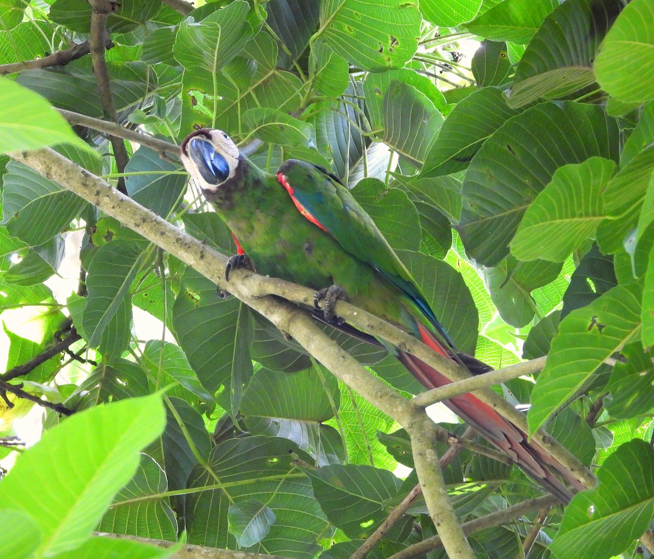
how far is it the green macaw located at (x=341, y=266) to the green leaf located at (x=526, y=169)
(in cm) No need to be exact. ~22cm
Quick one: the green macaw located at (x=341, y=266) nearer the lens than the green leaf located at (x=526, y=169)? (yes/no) no
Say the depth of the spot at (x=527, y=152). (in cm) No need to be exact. ~72cm
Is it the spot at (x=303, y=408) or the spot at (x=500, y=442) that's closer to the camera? the spot at (x=500, y=442)
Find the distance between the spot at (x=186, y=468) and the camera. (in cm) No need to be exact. ~91cm
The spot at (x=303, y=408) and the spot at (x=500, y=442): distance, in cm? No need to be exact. ~25cm
